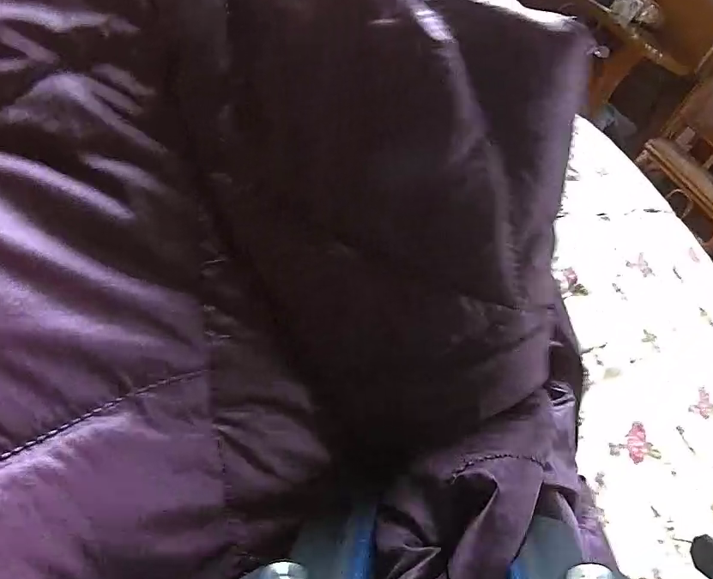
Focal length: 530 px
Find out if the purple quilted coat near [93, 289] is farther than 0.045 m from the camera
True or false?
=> True
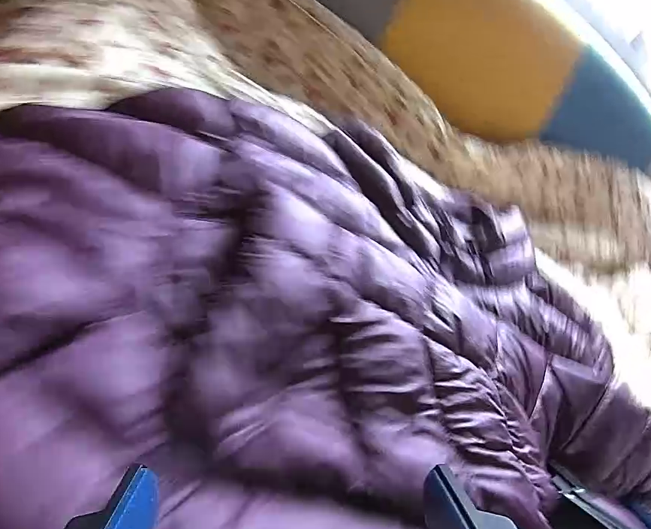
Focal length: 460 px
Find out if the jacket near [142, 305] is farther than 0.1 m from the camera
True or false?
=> True
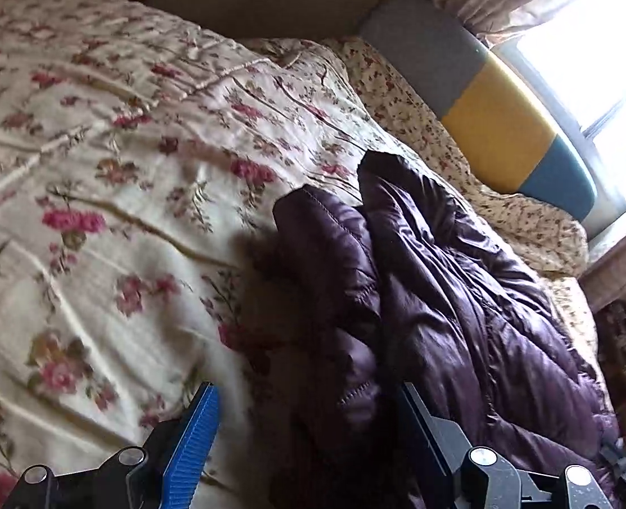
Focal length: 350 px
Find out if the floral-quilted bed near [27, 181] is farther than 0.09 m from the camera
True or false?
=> True
